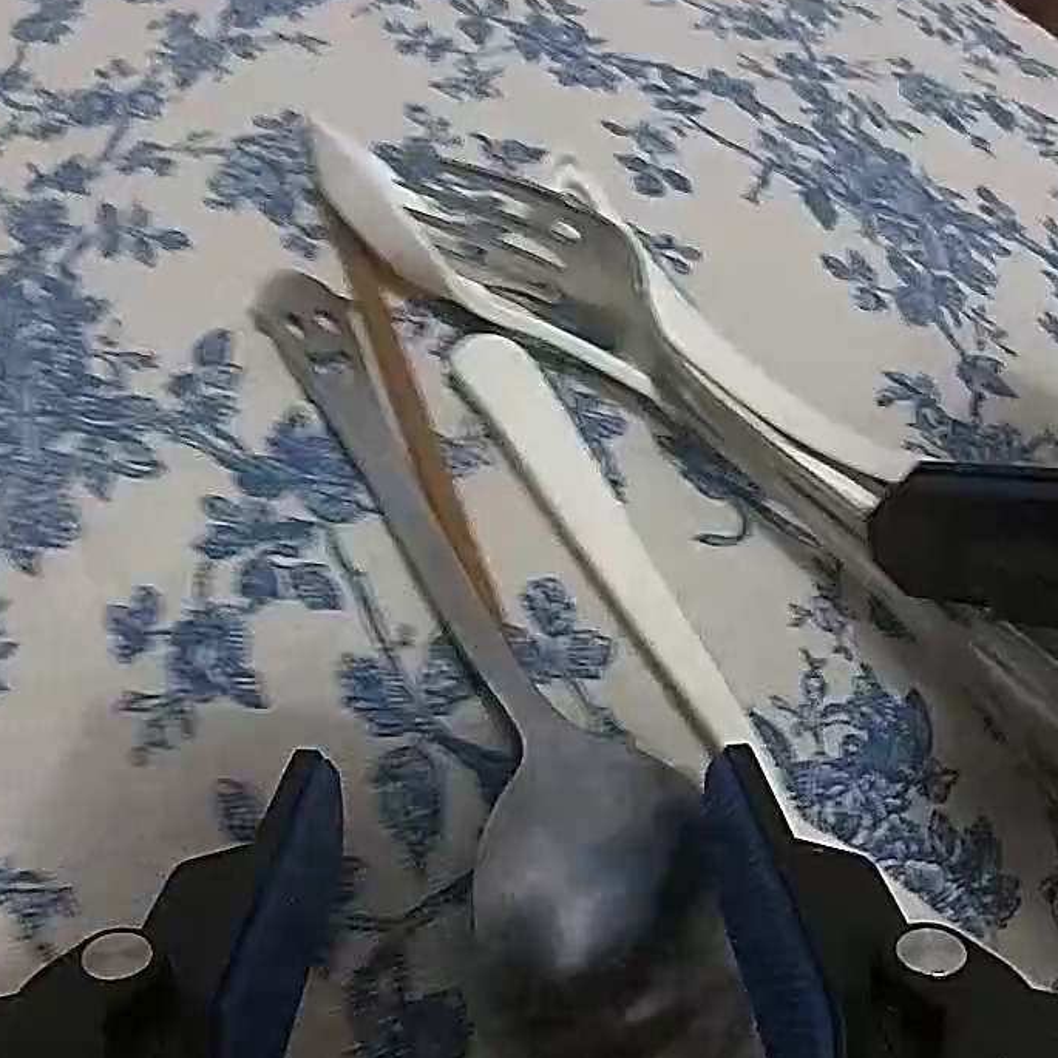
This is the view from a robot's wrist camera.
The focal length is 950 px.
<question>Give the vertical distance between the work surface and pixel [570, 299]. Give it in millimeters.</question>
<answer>0mm</answer>
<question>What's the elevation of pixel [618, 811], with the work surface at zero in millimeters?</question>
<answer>19mm</answer>
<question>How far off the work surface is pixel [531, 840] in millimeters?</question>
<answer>16mm</answer>
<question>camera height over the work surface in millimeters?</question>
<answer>132mm</answer>
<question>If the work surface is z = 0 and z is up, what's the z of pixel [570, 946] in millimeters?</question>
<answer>16mm</answer>
